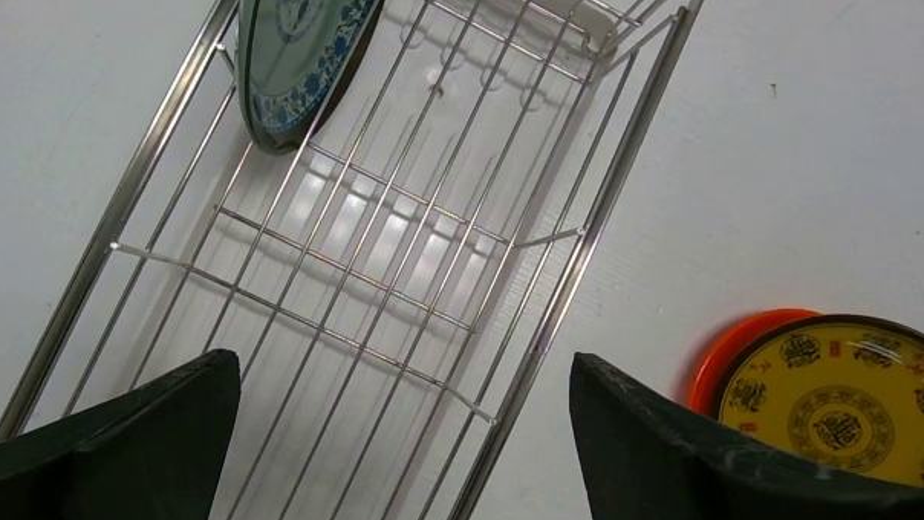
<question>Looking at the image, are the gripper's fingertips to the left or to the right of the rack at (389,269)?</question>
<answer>Right</answer>
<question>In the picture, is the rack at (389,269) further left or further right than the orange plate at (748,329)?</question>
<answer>Left</answer>
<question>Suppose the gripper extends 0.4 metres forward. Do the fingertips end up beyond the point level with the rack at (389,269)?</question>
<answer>Yep</answer>
